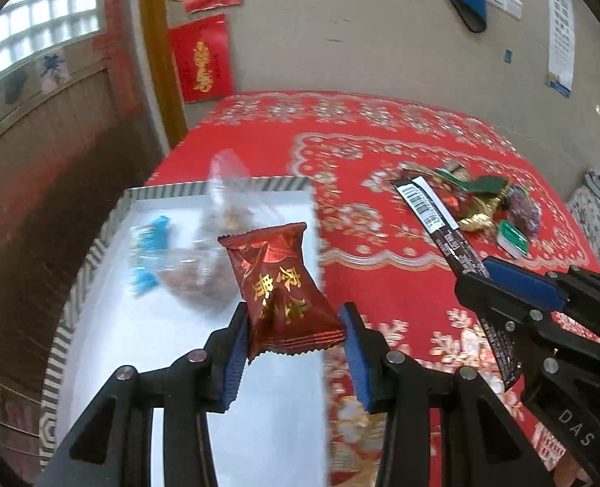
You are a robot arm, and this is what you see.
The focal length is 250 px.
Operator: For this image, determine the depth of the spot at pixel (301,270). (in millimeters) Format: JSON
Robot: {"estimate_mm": 112}
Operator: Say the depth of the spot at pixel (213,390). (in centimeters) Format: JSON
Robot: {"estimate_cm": 6.5}
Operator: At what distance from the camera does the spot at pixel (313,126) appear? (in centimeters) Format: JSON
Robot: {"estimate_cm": 42.7}
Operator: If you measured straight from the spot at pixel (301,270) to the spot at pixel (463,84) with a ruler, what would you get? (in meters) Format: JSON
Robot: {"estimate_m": 0.804}
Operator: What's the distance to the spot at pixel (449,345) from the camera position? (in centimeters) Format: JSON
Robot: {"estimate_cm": 17.2}
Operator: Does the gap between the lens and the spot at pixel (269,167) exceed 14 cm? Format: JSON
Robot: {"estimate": true}
